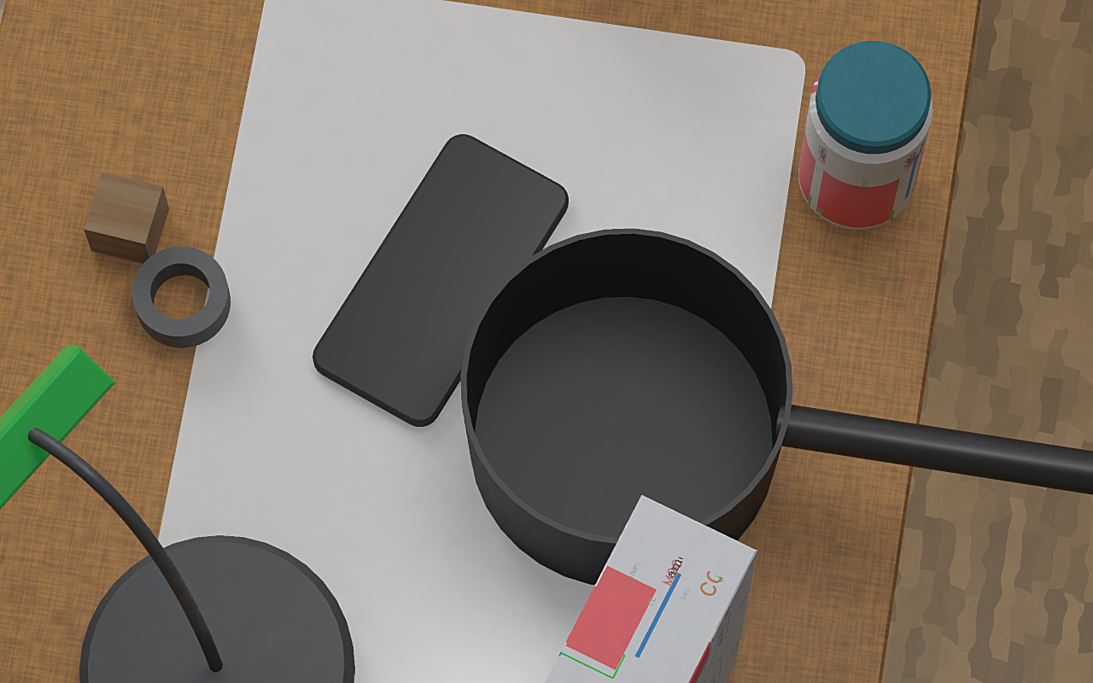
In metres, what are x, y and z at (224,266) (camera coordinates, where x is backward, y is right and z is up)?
(-2.031, -0.175, 0.041)

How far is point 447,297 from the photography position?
2.016 meters

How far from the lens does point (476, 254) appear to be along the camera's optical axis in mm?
2024

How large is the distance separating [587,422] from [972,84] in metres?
1.017

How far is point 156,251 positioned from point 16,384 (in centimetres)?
10.5

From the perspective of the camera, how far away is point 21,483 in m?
1.746

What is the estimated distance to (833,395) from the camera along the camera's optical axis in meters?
2.008

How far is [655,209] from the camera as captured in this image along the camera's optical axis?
204.1cm

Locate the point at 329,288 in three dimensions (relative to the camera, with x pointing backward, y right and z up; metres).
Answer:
(-2.027, -0.118, 0.028)

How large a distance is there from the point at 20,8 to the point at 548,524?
45.0cm

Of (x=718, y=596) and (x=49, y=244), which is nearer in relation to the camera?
(x=718, y=596)

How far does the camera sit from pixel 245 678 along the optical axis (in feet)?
6.360

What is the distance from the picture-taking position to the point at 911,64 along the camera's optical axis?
6.351ft

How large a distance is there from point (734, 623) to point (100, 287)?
1.397ft

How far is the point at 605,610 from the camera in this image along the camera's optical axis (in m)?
1.740

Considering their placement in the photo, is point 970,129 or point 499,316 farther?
point 970,129

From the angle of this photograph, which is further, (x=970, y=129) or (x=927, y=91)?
(x=970, y=129)
